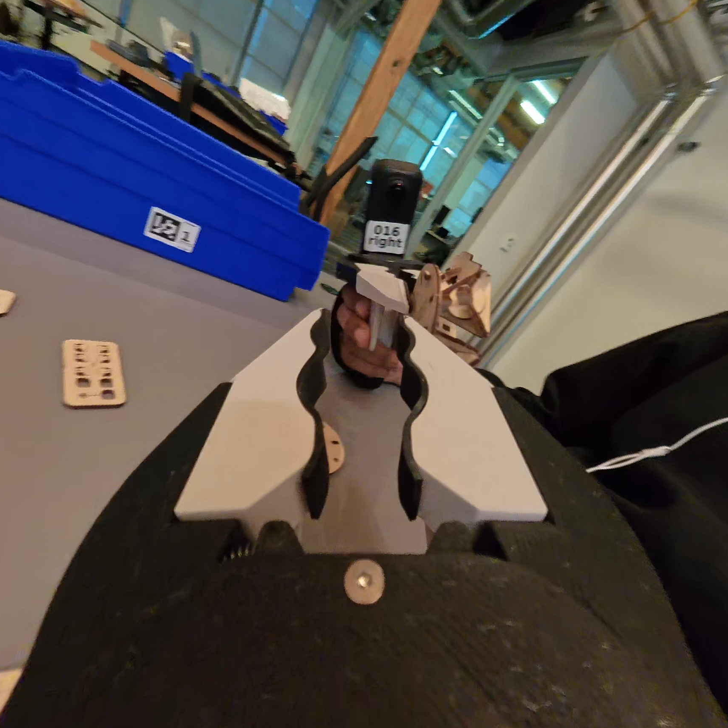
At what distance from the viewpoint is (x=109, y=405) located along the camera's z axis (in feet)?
0.603

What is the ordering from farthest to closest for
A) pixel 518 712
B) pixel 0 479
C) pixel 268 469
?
pixel 0 479 > pixel 268 469 > pixel 518 712

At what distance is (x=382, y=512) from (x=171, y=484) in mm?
182

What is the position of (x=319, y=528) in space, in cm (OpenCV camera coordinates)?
(-2.4, 9.1, 19.5)

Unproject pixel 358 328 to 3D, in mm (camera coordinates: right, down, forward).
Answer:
(-4, -29, 277)

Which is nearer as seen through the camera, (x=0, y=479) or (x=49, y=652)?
(x=49, y=652)

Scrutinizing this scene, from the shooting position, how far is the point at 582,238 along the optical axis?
258.6 centimetres

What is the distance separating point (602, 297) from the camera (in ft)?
8.156

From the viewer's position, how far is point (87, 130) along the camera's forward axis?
0.847 feet

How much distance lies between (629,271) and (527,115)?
2584 mm

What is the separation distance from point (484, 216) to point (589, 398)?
117.31 inches

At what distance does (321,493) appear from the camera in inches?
2.93

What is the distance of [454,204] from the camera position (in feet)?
15.618

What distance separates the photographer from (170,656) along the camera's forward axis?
0.148 feet

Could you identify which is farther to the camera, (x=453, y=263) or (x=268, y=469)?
(x=453, y=263)

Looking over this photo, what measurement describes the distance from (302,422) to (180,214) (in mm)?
322

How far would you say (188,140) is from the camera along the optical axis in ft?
1.434

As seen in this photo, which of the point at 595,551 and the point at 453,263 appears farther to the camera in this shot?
the point at 453,263

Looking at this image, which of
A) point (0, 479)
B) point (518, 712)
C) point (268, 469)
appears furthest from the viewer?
point (0, 479)

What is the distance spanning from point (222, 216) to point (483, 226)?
3.025 meters

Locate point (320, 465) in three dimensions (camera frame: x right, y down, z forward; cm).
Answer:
(-0.9, 2.1, 7.3)

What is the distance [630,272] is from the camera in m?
2.361

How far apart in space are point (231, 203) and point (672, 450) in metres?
0.441
